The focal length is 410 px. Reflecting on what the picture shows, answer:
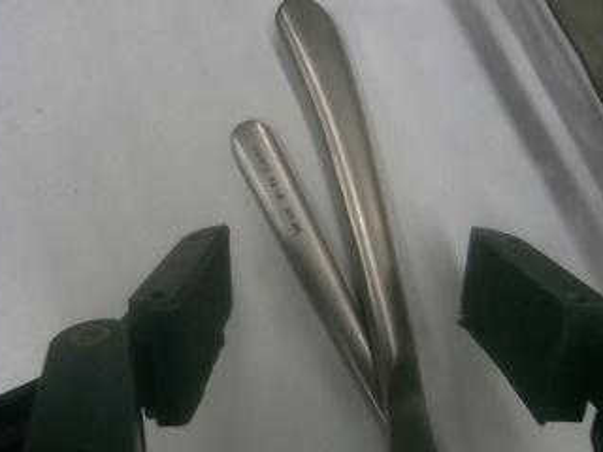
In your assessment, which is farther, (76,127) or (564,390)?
(76,127)

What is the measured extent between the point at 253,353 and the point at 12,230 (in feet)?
0.285

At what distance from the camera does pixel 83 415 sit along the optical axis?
0.050 m

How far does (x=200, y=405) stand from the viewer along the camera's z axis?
118 mm

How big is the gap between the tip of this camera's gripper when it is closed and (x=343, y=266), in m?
0.006

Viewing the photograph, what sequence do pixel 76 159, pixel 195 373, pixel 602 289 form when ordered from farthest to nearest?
1. pixel 76 159
2. pixel 602 289
3. pixel 195 373

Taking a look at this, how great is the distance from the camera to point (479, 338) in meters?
0.088

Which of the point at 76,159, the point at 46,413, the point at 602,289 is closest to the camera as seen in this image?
the point at 46,413

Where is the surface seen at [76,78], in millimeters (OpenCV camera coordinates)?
(-74, -48, 134)

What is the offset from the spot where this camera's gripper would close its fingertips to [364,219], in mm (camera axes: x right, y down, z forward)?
(7, -11, 4)

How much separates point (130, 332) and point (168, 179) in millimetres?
70

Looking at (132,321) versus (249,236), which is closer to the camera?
(132,321)

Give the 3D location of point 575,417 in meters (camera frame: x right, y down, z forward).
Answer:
(0.047, 0.033, 0.069)

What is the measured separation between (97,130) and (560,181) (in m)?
0.141

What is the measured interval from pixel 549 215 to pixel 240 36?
107 mm

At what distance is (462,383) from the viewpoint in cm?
11.1

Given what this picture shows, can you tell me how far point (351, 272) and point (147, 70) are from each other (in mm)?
91

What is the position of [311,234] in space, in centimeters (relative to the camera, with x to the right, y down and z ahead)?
(0.3, 0.2, 11.9)

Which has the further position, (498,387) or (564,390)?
(498,387)

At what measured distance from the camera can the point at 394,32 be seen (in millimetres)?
124

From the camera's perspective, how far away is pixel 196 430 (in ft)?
0.387

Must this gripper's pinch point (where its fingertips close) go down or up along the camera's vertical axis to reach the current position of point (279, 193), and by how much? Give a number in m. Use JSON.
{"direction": "up", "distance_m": 0.018}

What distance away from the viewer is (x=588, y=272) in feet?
0.362

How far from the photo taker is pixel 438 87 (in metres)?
0.121

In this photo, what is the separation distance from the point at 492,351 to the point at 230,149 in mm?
89

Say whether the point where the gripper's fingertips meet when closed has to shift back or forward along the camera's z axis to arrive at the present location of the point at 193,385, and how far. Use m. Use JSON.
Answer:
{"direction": "back", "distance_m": 0.041}

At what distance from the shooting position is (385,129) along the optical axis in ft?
0.397
